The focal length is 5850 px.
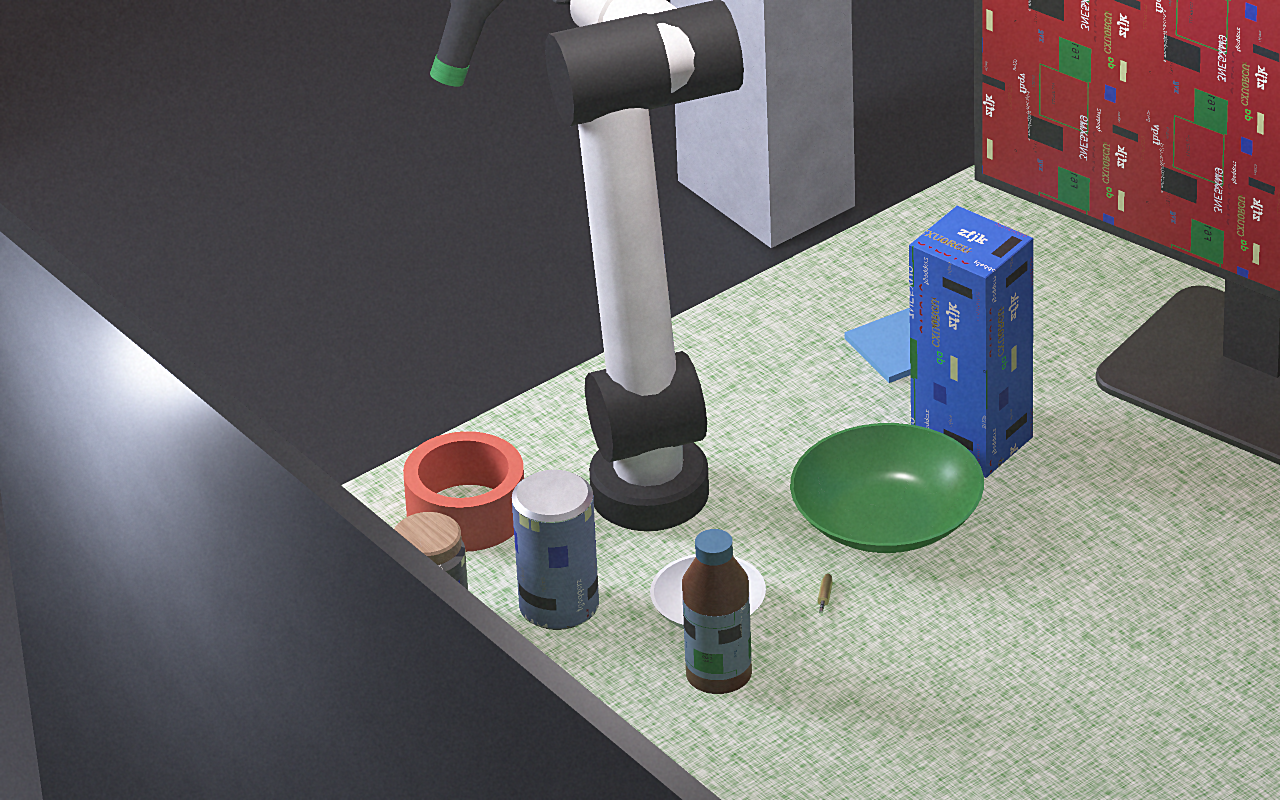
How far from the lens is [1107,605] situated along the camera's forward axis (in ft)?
15.69

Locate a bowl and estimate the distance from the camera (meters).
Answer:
(887, 486), 4.907 meters

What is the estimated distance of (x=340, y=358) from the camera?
6.22 m

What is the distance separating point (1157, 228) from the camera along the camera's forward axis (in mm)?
4971

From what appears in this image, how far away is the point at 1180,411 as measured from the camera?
496.2 cm

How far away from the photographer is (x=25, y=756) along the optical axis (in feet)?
18.83

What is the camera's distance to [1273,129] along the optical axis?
482.5 cm

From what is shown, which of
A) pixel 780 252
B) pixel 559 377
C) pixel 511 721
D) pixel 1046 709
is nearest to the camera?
pixel 511 721

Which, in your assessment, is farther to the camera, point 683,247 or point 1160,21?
point 683,247

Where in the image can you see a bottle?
(716,616)

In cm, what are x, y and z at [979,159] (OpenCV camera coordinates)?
(29.4, -20.8, 506.2)

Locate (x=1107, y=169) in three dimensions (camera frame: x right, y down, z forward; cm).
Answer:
(39.7, -19.6, 497.0)

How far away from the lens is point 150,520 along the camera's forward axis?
4.49 meters

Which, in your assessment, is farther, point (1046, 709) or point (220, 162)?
point (220, 162)

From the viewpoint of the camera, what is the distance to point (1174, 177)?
16.161 ft

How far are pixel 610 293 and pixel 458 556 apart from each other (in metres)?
0.25

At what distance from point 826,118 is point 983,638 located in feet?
5.30

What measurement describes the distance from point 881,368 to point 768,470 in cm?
16.1

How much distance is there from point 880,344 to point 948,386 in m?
0.18
